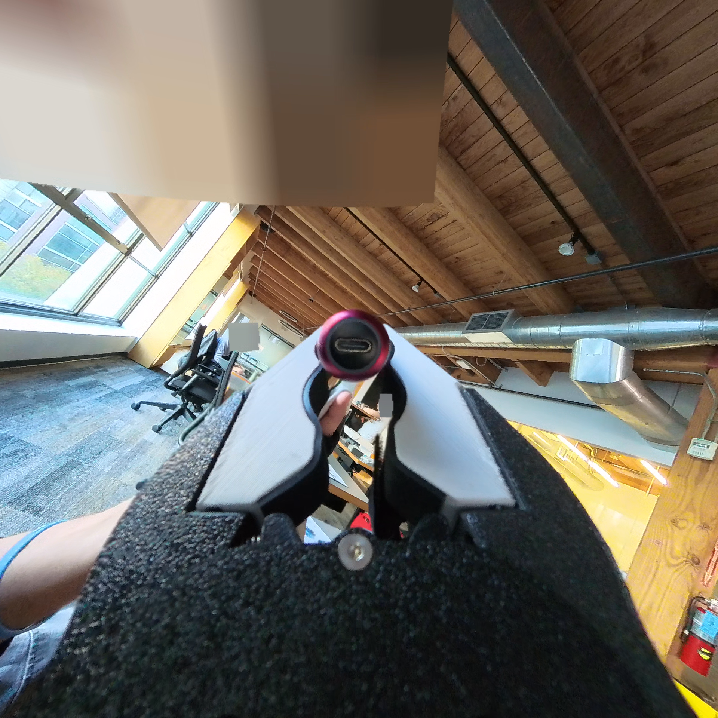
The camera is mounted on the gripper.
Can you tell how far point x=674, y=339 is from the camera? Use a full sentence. The distance from the camera to point x=674, y=339 is 7.4 feet.
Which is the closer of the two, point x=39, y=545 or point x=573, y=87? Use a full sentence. Weighing point x=39, y=545 against point x=573, y=87 for camera distance, the nearer is point x=39, y=545.
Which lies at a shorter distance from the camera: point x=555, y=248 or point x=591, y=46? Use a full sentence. In the depth comparison of point x=555, y=248 and point x=591, y=46, the closer one is point x=591, y=46.
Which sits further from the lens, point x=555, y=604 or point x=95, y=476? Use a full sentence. For point x=95, y=476 versus point x=555, y=604, the deeper object is point x=95, y=476.
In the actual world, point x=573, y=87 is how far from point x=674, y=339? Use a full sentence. Point x=674, y=339 lies at a distance from point x=573, y=87 of about 6.2 feet.
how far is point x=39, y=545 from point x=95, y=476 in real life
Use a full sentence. The distance of point x=95, y=476 from point x=39, y=545 is about 6.6 feet.
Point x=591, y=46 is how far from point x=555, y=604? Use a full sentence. The distance separating point x=555, y=604 and point x=591, y=46 is roughly 9.0 feet.
